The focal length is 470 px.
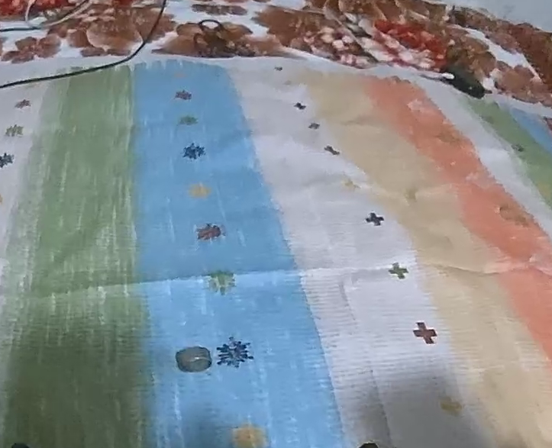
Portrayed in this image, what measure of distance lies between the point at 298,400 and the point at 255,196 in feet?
0.642

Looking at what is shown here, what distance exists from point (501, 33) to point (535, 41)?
107 millimetres

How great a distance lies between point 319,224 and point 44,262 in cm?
22.4

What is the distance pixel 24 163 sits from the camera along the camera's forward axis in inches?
15.91

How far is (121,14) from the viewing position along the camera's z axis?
28.19 inches

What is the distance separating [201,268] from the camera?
34.1 centimetres

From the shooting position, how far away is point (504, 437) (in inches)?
10.82

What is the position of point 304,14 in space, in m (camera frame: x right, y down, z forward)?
(0.063, -0.381, 0.794)

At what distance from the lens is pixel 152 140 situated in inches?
18.07

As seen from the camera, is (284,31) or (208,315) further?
(284,31)

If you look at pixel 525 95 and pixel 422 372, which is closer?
pixel 422 372

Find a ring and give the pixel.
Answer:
(192,359)

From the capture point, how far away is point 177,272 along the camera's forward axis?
13.16 inches

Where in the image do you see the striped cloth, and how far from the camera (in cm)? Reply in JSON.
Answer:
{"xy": [337, 193], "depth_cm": 43.7}

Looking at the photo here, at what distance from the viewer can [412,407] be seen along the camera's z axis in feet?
0.924

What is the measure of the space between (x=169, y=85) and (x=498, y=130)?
48.3 cm

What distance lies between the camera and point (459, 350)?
0.324m

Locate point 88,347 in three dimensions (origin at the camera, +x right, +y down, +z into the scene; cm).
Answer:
(-11.8, 7.6, 27.2)

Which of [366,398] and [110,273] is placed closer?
[366,398]
